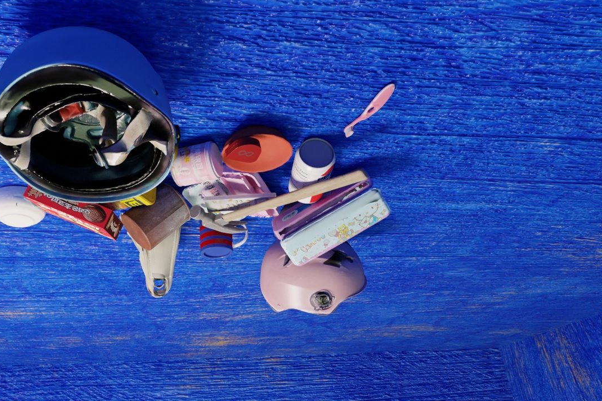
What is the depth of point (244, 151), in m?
0.83
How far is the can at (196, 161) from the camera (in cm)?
89.2
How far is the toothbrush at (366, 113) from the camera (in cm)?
83.0
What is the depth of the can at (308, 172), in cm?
94.0
